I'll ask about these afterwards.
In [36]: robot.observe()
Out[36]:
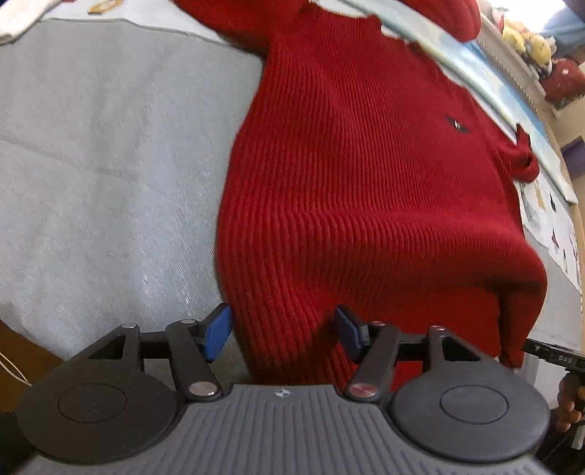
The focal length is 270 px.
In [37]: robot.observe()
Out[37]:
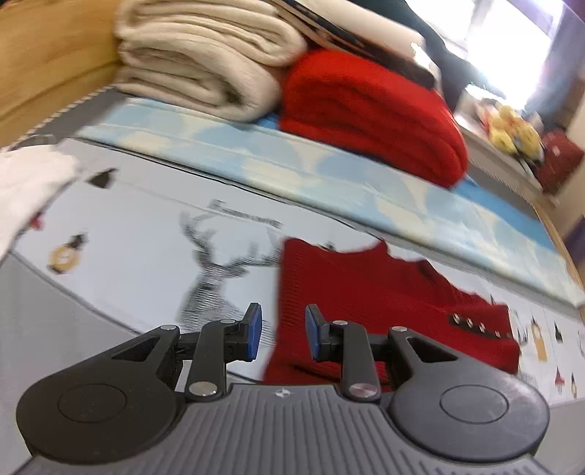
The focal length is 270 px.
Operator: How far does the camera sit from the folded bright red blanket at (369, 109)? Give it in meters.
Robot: roughly 0.581 meters
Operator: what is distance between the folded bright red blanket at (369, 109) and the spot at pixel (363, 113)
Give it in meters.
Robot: roughly 0.022 meters
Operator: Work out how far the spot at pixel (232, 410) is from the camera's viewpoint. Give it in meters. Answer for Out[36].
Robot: roughly 0.054 meters
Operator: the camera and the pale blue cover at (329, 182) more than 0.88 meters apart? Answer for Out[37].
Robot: no
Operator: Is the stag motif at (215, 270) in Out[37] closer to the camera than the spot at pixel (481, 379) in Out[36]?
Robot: no
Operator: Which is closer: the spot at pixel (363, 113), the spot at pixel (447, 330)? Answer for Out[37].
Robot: the spot at pixel (447, 330)
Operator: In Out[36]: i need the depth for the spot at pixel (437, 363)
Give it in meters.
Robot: roughly 0.068 meters
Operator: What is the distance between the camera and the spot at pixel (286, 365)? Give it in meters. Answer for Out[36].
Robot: roughly 0.119 meters
